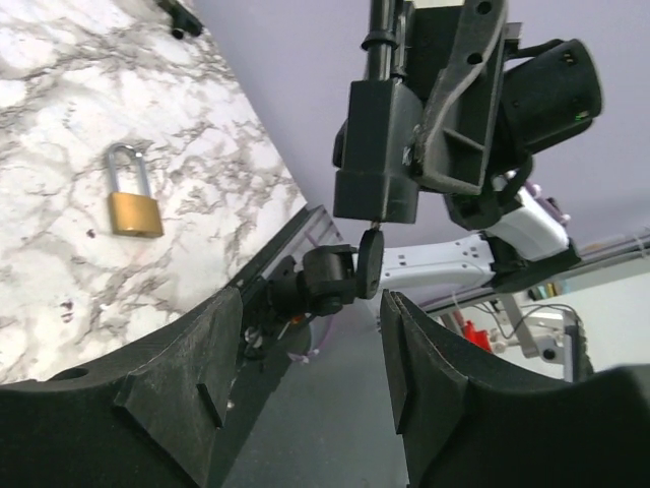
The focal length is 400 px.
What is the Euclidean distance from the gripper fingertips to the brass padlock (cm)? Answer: 35.7 cm
